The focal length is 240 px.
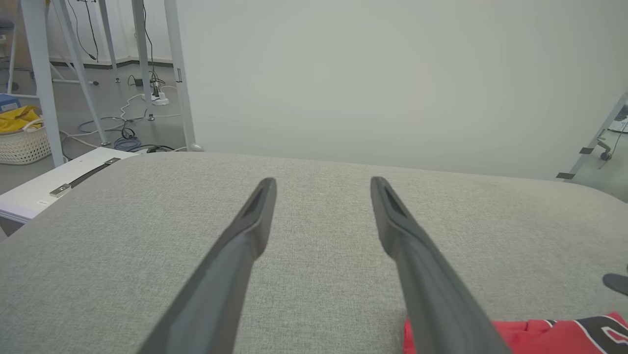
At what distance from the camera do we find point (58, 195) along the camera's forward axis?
0.57 metres

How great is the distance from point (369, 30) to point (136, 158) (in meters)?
0.56

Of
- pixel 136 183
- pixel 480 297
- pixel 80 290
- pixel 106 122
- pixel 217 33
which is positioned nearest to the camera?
pixel 80 290

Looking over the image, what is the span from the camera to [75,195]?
1.082 ft

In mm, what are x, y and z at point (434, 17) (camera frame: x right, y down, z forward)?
(273, -341, 526)

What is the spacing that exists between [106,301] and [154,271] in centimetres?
4.2

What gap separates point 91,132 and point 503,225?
177.0 cm

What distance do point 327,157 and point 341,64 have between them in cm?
26.3

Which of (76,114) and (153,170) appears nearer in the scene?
(153,170)

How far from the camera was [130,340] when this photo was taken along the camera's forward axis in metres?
0.18

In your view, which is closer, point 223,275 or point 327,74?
point 223,275

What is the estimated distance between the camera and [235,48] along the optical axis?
574 millimetres

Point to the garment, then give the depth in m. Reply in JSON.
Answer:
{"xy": [554, 335], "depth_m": 0.177}

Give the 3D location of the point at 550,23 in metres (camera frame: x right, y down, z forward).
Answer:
(0.548, -0.336, 0.519)

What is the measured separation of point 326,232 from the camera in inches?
11.47

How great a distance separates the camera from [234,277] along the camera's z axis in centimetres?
6.7

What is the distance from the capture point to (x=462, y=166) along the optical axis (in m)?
0.72

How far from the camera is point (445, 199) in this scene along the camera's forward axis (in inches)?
14.92
